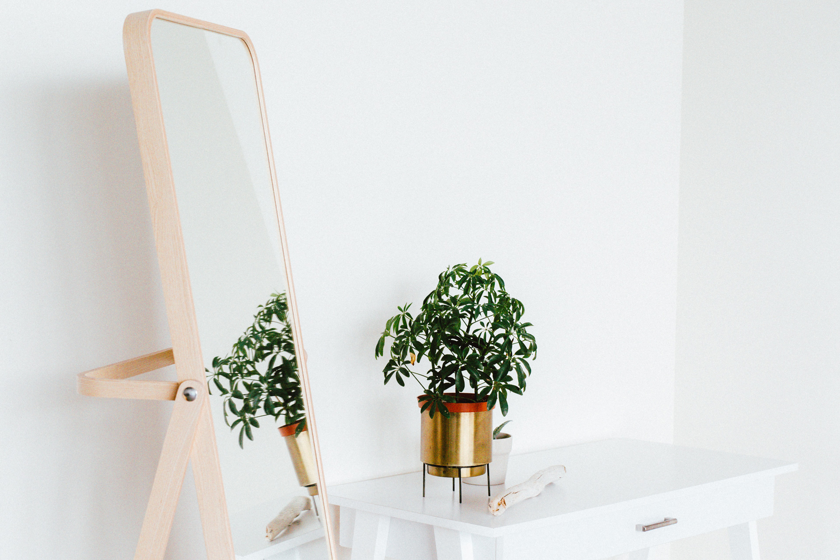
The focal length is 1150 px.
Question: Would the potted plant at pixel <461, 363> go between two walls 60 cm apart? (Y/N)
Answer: Y

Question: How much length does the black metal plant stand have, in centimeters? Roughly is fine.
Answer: 14

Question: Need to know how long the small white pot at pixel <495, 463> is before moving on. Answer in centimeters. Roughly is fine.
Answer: 13

